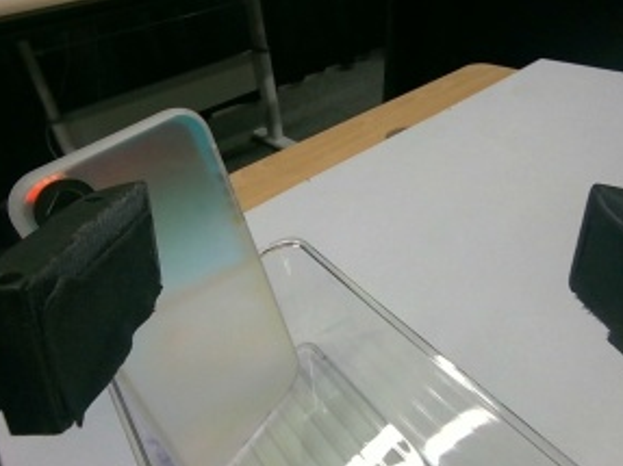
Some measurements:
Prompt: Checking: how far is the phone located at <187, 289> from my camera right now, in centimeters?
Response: I'd estimate 18.7 cm.

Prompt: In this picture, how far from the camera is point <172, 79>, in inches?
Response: The camera is 64.3 in from point <172, 79>.

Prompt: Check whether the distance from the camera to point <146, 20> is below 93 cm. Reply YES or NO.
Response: NO.

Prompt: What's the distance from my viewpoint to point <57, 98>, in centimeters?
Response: About 153.8 cm from the camera.

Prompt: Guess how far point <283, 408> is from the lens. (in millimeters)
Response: It's roughly 237 mm from the lens.

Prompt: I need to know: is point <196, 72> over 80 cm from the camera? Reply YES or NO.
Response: YES.

